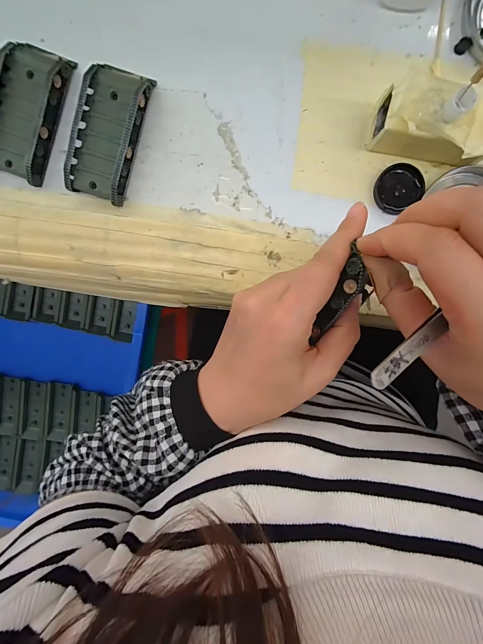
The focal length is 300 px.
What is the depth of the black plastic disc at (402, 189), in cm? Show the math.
Opposite edges: (375, 203), (421, 172)
True size ~ 4.3 cm
Size in the image = sqrt((421 - 375)**2 + (203 - 172)**2) = 55 px
Depth = focal length * true size / size in the image = 300 * 4.3 / 55 = 23.5 cm
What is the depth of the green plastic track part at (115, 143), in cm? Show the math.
Opposite edges: (122, 69), (88, 194)
True size ~ 9.8 cm
Size in the image = sqrt((122 - 88)**2 + (194 - 69)**2) = 130 px
Depth = focal length * true size / size in the image = 300 * 9.8 / 130 = 22.6 cm
